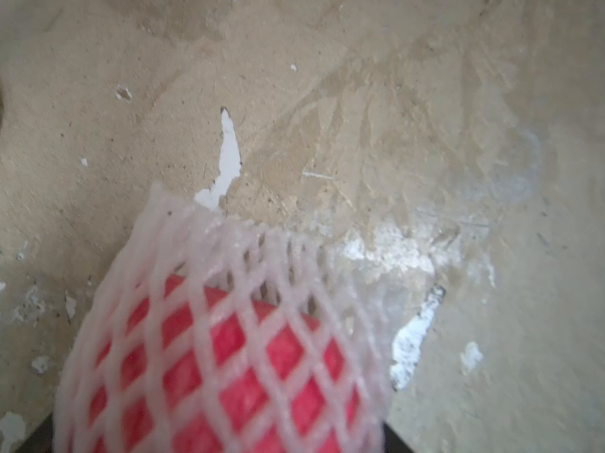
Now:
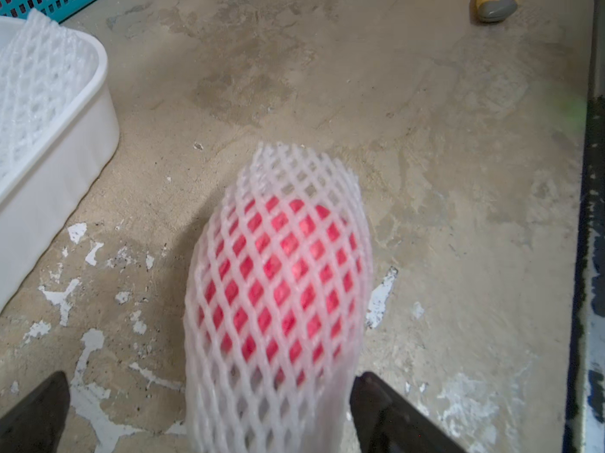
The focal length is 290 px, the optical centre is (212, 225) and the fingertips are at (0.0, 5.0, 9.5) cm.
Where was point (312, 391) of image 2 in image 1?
out of view
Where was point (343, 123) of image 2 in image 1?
[364, 6]
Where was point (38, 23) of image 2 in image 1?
out of view
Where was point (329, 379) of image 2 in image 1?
out of view
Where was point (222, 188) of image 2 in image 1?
[162, 172]
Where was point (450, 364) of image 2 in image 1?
[516, 441]
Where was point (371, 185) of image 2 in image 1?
[409, 131]
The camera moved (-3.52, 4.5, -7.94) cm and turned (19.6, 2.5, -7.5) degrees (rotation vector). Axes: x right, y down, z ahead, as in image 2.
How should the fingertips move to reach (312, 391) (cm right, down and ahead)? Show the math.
Match in image 1: out of view, so can't triangulate
Depth ~ 9.6 cm
Right of the camera ~ 3.3 cm
Down from the camera ~ 5.2 cm
From the fingertips = (right, down, depth) - fingertips = (3.3, 5.2, 9.6) - (0.0, 5.0, 9.5) = (3.3, 0.2, 0.1) cm
Between the fingers? maybe
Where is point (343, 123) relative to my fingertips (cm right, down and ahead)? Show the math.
Match in image 1: (364, 6)
Lens distortion: small
Corrected for the turn = (364, 6) rotated by (-19.6, -2.5, 7.5) degrees = (343, 152)
Shift in y = 152 - 123 = 29 px
Pixels from centre = 152 - 225 = -73 px
Depth = (focal length * move down - pixels from centre * move ahead) / shift = (290 * 4.5 - (-73) * (-7.94)) / 29 = (1305 - 579.62) / 29 = 725.38 / 29 = 25.0 cm
Right of the camera ~ 11.3 cm
Down from the camera ~ -8.3 cm
From the fingertips = (right, down, depth) - fingertips = (11.3, -8.3, 25.0) - (0.0, 5.0, 9.5) = (11.3, -13.3, 15.5) cm
Between the fingers? no
